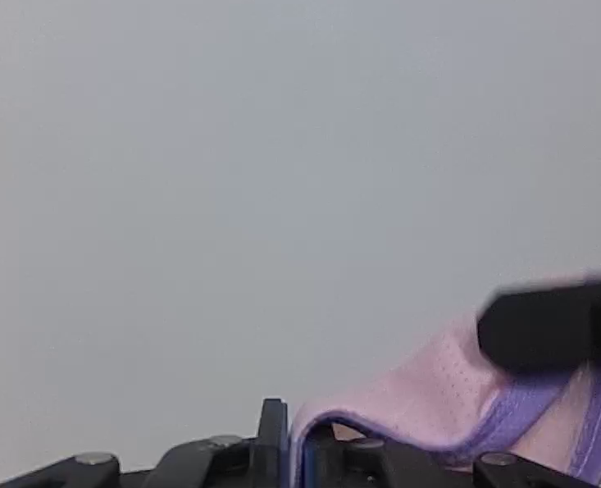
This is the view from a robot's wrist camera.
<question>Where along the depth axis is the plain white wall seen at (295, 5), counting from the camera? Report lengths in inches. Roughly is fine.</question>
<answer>18</answer>
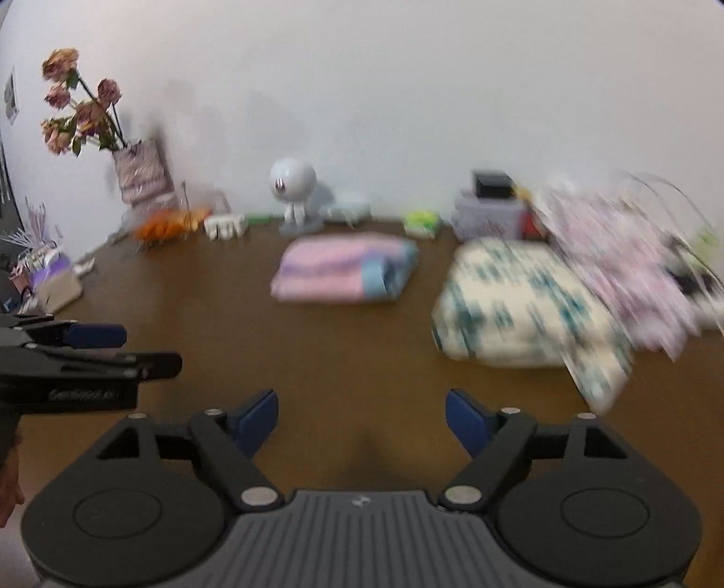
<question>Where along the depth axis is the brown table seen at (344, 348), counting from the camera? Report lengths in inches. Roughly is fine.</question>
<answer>13</answer>
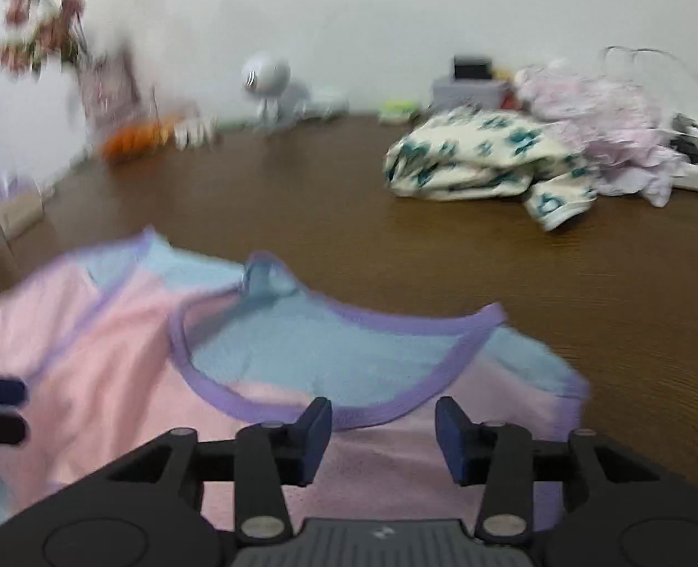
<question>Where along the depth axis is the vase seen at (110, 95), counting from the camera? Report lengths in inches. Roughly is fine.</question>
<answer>31</answer>
